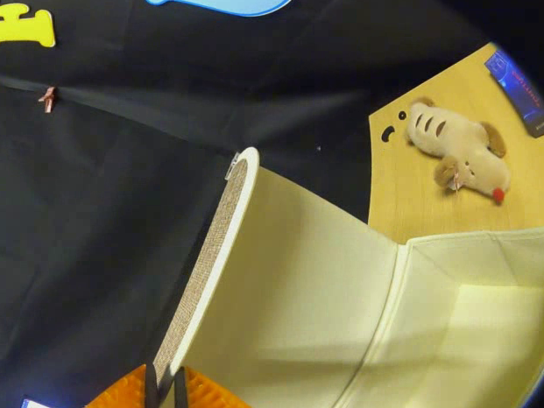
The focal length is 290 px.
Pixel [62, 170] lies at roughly 72 centimeters from the camera.
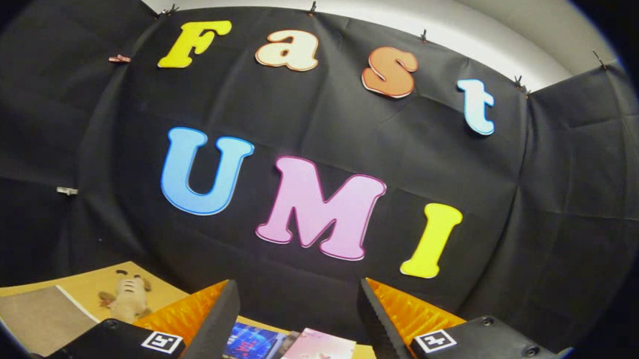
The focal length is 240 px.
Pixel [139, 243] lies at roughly 80 centimeters from the camera.
